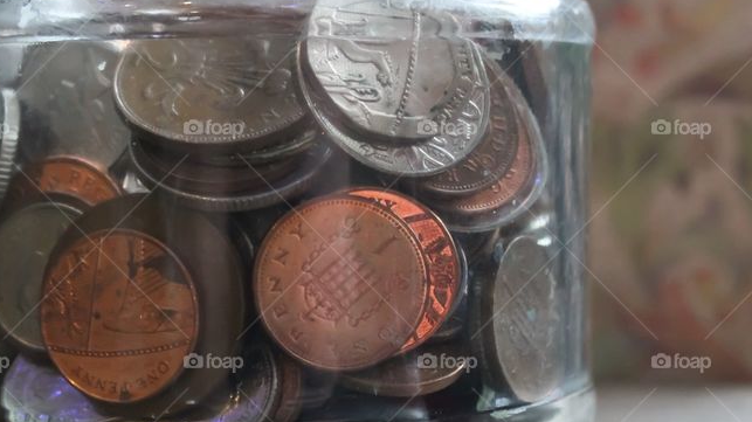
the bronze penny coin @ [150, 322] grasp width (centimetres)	2.3
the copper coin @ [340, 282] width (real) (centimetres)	2.0
